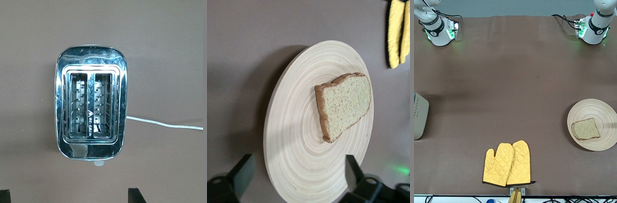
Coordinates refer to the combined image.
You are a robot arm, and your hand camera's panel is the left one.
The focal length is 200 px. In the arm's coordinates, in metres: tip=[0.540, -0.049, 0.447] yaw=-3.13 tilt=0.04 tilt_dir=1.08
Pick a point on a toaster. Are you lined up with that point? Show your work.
Toaster: pixel (92, 100)
Going straight down, the gripper lands at: (79, 123)
Error right in the picture ≈ 0.029 m
Error up in the picture ≈ 0.059 m
Picture right, in the arm's axes = (cos(yaw), sin(yaw)) = (cos(-3.13), sin(-3.13)) = (-1.000, -0.012)
Picture up, in the arm's axes = (-sin(yaw), cos(yaw)) = (0.012, -1.000)
Move = error right * picture right + error up * picture up = 0.029 * (-1.000, -0.012) + 0.059 * (0.012, -1.000) = (-0.028, -0.059) m
New position = tip + move = (0.540, -0.049) + (-0.028, -0.059) = (0.512, -0.108) m
Length of the move = sqrt((-0.028)^2 + (-0.059)^2) = 0.065 m
Lined up (within 0.02 m)? 0.065 >= 0.02, so no
